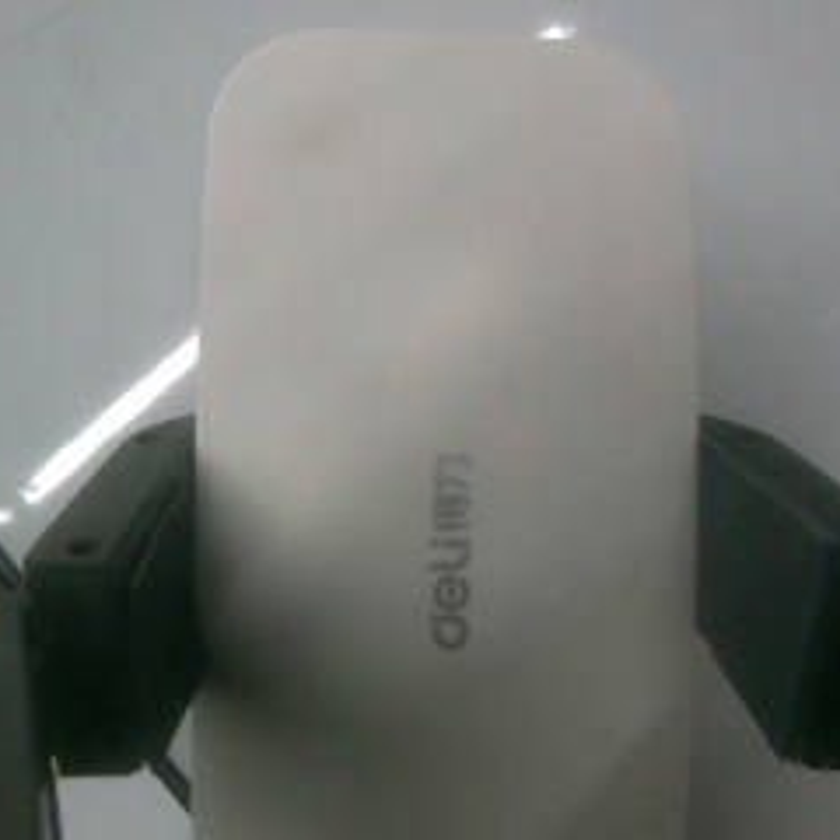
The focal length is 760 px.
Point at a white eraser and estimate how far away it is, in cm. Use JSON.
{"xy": [446, 376], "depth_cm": 9.1}
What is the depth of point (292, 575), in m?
0.09
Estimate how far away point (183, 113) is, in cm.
12.3
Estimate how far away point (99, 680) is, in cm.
7.0
